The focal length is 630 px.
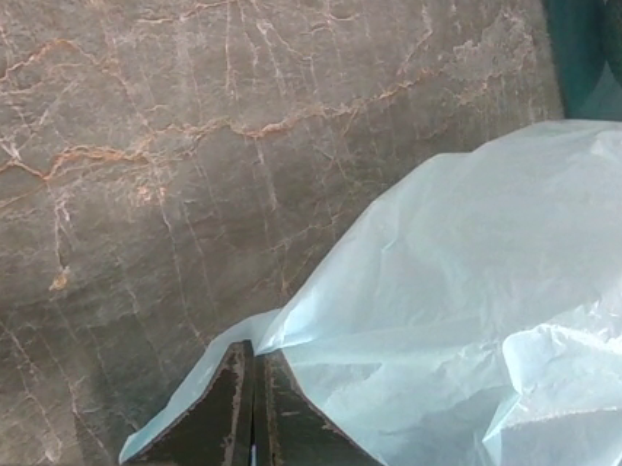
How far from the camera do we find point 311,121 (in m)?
0.227

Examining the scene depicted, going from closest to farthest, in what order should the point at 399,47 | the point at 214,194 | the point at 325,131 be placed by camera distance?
1. the point at 214,194
2. the point at 325,131
3. the point at 399,47

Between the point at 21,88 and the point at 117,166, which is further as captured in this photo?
the point at 117,166

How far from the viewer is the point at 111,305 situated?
16.4 centimetres

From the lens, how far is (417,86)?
0.281 m

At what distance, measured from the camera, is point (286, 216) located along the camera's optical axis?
0.714 feet

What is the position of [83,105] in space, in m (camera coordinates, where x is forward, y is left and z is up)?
(0.158, 0.057, 0.032)

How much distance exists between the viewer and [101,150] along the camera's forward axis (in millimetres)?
162

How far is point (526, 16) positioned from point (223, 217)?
0.835 ft

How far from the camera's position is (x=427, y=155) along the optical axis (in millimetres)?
290

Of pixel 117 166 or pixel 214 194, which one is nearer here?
pixel 117 166

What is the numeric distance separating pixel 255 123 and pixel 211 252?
0.045 metres

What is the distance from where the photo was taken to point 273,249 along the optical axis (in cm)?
21.3

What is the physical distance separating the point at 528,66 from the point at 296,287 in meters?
0.228

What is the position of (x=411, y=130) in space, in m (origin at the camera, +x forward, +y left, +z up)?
(0.280, -0.043, 0.044)

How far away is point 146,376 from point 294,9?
13.1 centimetres

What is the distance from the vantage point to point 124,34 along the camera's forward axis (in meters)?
0.167

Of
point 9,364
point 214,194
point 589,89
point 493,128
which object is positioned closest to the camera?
point 9,364

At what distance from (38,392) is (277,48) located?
13.1cm

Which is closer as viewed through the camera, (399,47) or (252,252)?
(252,252)

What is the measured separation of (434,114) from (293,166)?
0.101m

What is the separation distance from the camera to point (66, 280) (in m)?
0.154

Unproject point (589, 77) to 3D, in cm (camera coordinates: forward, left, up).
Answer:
(43.8, -18.2, 10.2)
